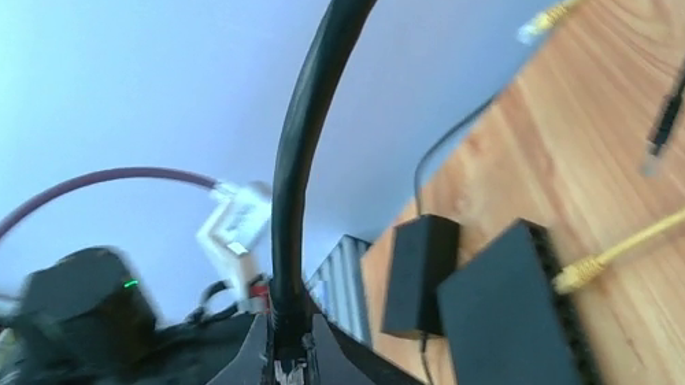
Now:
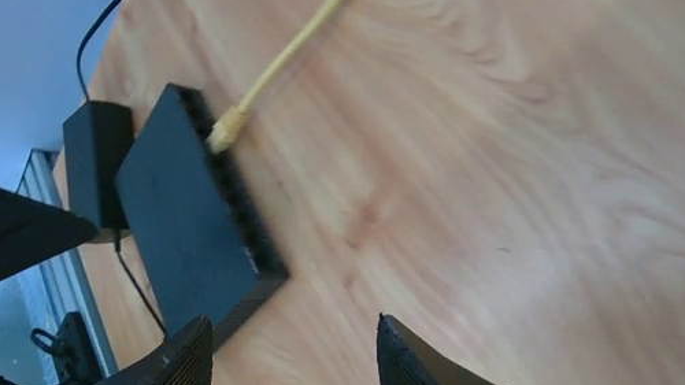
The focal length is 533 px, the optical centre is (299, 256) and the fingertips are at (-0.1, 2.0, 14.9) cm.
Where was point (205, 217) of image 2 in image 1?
[541, 353]
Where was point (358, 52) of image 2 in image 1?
out of view
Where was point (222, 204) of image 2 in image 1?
[563, 346]
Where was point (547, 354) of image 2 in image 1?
out of view
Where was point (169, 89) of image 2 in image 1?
[519, 224]
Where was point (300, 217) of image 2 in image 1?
[652, 383]
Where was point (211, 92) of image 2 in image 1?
[560, 233]
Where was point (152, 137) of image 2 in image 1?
[490, 263]
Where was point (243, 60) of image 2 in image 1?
[604, 213]
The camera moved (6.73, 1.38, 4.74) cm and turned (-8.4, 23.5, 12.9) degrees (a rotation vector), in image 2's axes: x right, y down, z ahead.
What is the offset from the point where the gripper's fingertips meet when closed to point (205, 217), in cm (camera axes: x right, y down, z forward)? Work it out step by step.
Match in image 1: (541, 353)
Lens distortion: small
Without the rotation = (541, 353) rotated by (8.4, -23.5, -12.9) degrees = (313, 241)
Shift in x = 313 - 205 = 108 px
Pixels from centre = 313 - 299 = 14 px
Depth = (focal length × move right - pixels from centre × move ahead) / shift = (533 × 6.73 - 14 × 4.74) / 108 = (3587.09 - 66.36) / 108 = 3520.73 / 108 = 32.6 cm
Right of the camera = (x - centre x) × depth / focal length = (205 - 299) × 32.6 / 533 = -5.7 cm
Down from the camera = (y - centre y) × depth / focal length = (217 - 256) × 32.6 / 533 = -2.4 cm
From the fingertips = (right, down, depth) - fingertips = (-5.7, -2.4, 32.6) - (-0.1, 2.0, 14.9) = (-5.6, -4.4, 17.7) cm
Is that point where the fingertips would close? no
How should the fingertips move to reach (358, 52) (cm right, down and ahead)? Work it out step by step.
Match in image 1: out of view, so can't triangulate
Estimated depth ≈ 26.9 cm
Right of the camera = (x - centre x) × depth / focal length = (358 - 299) × 26.9 / 533 = 3.0 cm
Down from the camera = (y - centre y) × depth / focal length = (52 - 256) × 26.9 / 533 = -10.3 cm
From the fingertips = (right, down, depth) - fingertips = (3.0, -10.3, 26.9) - (-0.1, 2.0, 14.9) = (3.1, -12.3, 12.0) cm
Is that point where the fingertips would close? no
